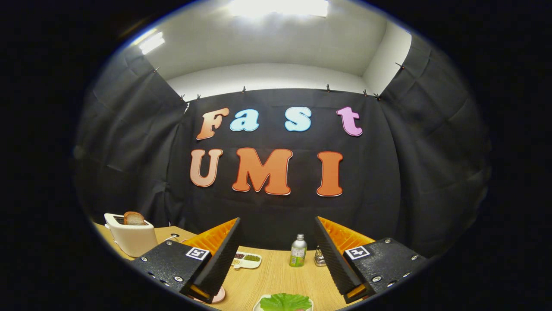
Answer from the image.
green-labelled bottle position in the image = (x=298, y=251)
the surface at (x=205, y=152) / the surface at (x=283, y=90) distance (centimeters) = 93
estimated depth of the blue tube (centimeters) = No blue tube in view.
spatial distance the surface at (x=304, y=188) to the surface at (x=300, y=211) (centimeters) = 16
